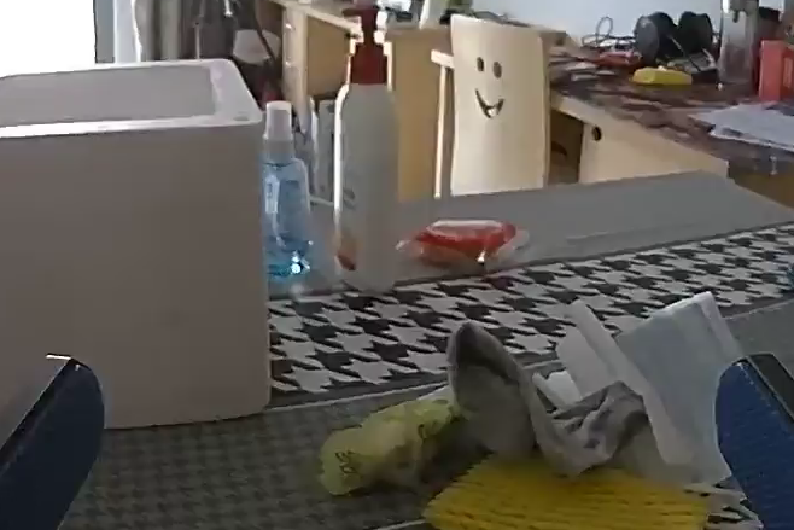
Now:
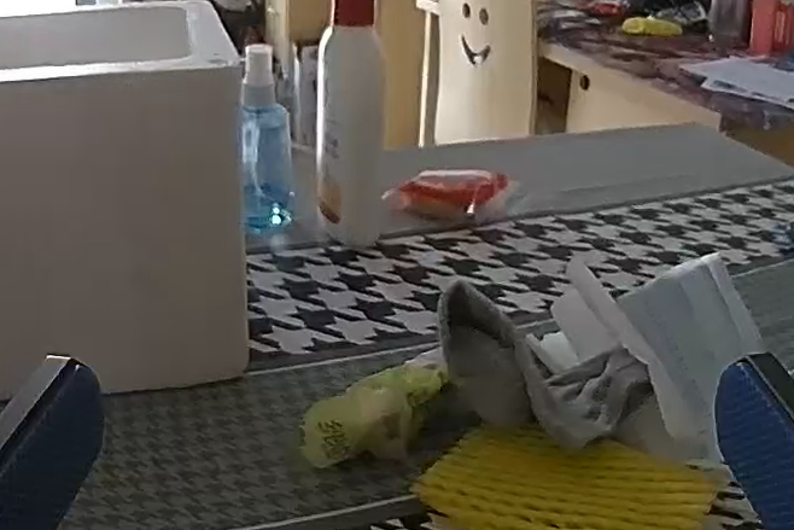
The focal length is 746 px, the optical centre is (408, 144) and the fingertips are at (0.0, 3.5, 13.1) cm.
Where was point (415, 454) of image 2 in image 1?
[426, 482]
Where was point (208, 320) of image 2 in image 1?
[231, 360]
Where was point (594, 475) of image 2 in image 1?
[594, 499]
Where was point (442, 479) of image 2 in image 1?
[451, 505]
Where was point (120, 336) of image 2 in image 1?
[148, 370]
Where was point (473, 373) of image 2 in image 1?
[481, 407]
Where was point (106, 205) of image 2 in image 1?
[132, 251]
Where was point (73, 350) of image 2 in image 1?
[76, 359]
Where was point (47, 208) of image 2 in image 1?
[76, 252]
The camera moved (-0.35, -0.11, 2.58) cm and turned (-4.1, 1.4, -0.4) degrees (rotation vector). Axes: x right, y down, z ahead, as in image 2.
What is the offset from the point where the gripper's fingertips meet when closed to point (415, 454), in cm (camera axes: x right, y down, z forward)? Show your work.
Match in image 1: (426, 482)
Lens distortion: too large to triangulate
Estimated depth ≈ 31.3 cm
Right of the camera ≈ 0.3 cm
Down from the camera ≈ 13.8 cm
From the fingertips = (right, down, depth) − fingertips = (0.3, 13.8, 31.3) − (0.0, 3.5, 13.1) = (0.3, 10.3, 18.2) cm
Is that point where the fingertips would close? no
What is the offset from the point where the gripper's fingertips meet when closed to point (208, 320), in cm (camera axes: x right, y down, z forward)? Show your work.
Match in image 1: (231, 360)
Lens distortion: too large to triangulate
Estimated depth ≈ 33.7 cm
Right of the camera ≈ -9.5 cm
Down from the camera ≈ 8.3 cm
From the fingertips = (right, down, depth) − fingertips = (-9.5, 8.3, 33.7) − (0.0, 3.5, 13.1) = (-9.5, 4.8, 20.6) cm
Is that point where the fingertips would close? no
